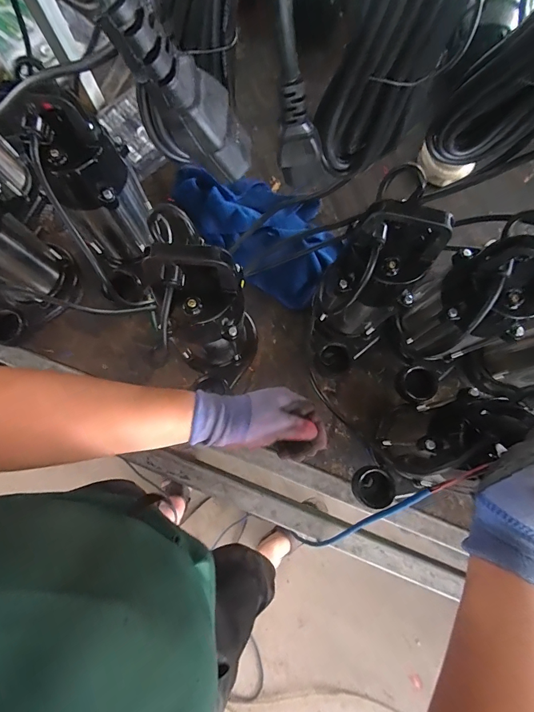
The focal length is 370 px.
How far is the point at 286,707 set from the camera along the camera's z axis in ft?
3.915

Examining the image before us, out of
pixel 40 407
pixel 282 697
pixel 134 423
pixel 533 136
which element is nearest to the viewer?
pixel 533 136

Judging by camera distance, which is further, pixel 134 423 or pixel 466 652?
pixel 134 423

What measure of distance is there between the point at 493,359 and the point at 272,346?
13.27 inches

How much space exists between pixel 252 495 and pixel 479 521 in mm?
348

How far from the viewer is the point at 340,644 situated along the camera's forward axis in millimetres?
1231

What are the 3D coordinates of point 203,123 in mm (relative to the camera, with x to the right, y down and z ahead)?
(-22, -79, 125)

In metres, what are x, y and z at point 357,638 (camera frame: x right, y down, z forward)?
(0.299, 0.937, 1.222)

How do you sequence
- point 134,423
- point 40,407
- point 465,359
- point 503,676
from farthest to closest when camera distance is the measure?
point 465,359 > point 134,423 > point 40,407 > point 503,676

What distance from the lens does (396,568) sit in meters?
0.551

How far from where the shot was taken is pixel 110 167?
0.414 metres

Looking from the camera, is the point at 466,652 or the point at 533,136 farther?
the point at 533,136

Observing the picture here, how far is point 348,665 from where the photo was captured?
4.019ft

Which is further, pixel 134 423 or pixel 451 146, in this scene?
pixel 134 423

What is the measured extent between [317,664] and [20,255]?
1461 millimetres

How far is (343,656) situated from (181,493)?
0.764 m

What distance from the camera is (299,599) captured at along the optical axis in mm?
1258

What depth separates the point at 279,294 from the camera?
63.0 cm

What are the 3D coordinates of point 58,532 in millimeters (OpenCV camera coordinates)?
(-167, 142, 295)

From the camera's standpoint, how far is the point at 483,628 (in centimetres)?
25.6

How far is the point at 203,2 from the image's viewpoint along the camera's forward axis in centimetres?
18.6

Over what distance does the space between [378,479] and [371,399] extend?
0.123 m

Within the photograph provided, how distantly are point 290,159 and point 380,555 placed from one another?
56.7 centimetres
